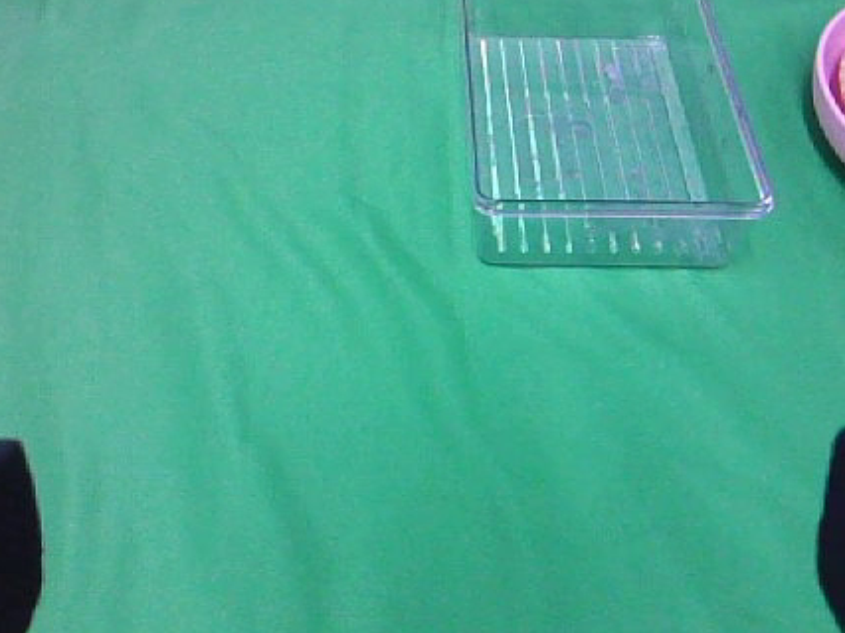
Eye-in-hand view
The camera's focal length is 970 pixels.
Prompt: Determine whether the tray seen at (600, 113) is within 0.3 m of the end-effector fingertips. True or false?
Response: False

